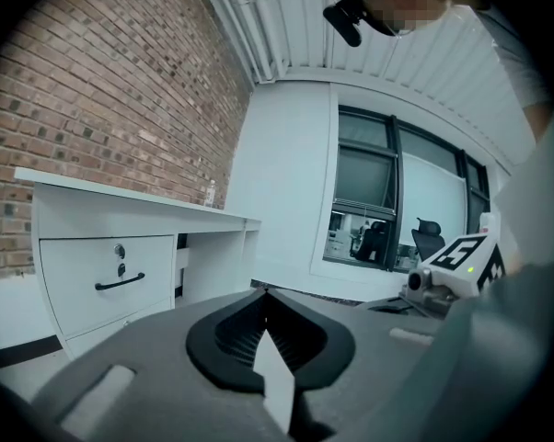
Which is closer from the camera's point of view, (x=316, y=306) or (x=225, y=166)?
(x=316, y=306)

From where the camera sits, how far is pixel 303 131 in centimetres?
140.9

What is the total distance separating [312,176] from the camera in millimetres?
1374

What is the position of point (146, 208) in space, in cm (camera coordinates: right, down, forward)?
(-27.9, -2.9, 22.8)

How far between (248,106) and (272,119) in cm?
44.9

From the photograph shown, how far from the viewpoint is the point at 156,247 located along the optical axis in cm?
26.5

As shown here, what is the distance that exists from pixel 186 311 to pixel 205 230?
476 mm

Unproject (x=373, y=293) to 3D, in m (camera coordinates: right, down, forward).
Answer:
(1.014, 0.750, 1.207)

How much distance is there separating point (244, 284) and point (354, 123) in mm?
2527

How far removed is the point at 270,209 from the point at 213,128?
0.953 meters

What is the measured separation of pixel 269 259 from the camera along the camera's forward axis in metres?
1.398

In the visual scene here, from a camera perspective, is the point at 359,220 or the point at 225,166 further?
the point at 359,220

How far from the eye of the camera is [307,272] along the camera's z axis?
1.333m

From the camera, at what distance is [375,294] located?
3.940ft

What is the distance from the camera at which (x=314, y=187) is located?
1368mm

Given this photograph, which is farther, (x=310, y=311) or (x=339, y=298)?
(x=339, y=298)

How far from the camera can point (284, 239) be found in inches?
54.56

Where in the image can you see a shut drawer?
(108,282)
